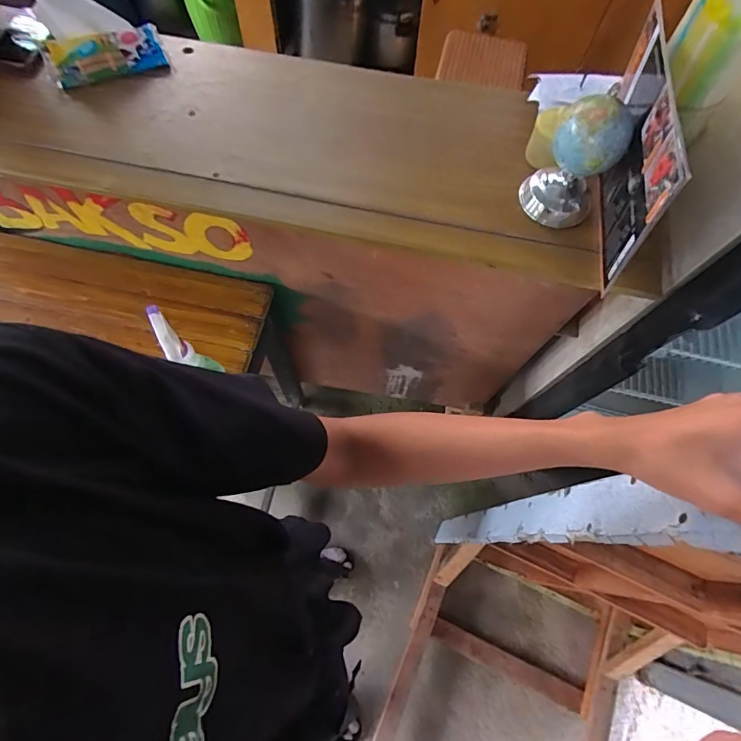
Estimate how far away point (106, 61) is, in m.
0.71
